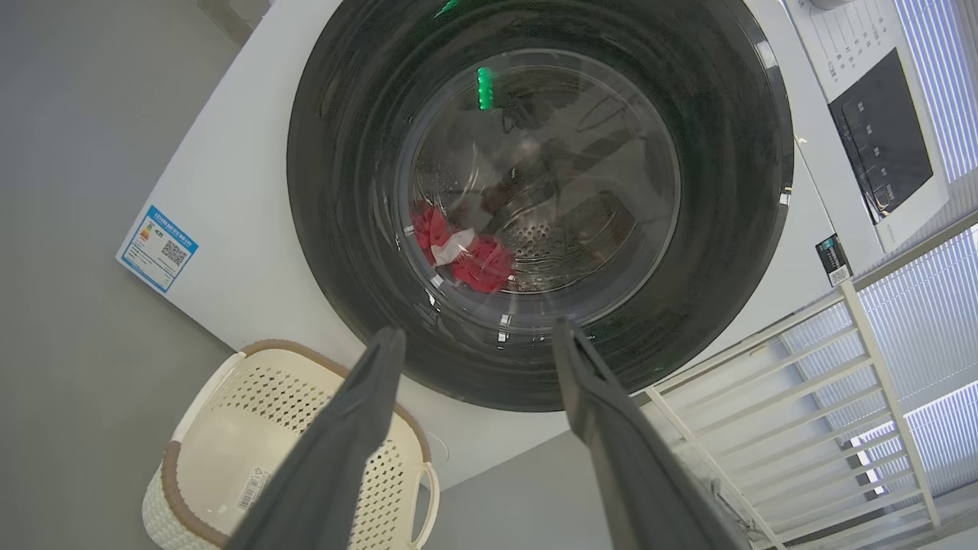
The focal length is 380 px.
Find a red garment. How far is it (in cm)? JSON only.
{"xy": [484, 266], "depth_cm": 49.7}
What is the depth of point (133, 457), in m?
0.371
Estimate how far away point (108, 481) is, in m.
0.345
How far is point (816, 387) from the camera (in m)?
1.290
